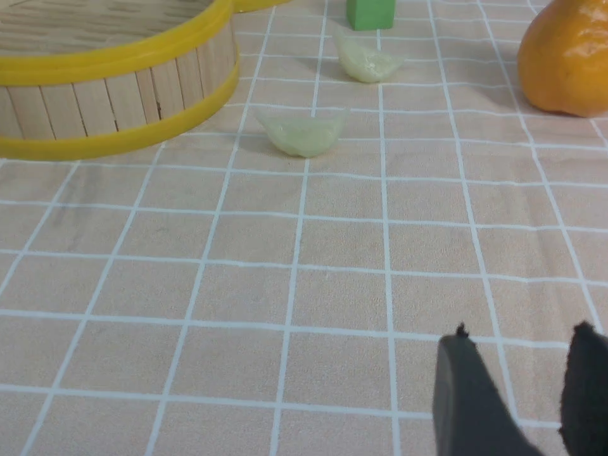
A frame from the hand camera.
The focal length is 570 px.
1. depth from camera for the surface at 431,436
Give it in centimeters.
23.1 centimeters
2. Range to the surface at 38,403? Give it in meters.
0.242 meters
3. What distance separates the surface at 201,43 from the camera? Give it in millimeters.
377 millimeters
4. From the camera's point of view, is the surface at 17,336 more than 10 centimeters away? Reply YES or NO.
YES
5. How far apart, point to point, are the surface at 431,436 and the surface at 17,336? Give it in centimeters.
19.2 centimeters
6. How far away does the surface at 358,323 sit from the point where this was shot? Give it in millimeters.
273 millimeters
